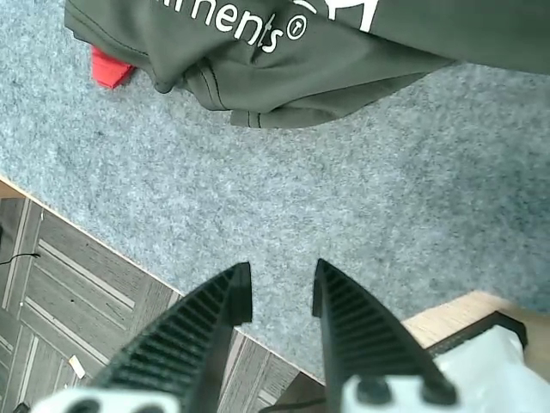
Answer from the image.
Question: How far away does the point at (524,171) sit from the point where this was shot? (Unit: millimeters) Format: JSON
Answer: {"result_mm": 181}

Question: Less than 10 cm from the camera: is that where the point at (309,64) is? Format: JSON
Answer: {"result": false}

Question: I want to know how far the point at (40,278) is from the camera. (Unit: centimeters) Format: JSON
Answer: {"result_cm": 124.7}

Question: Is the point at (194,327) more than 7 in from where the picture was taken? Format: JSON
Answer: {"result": false}

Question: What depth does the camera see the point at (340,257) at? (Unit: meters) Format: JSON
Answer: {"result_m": 0.219}

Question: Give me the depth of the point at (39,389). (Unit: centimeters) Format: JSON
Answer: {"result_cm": 130.3}

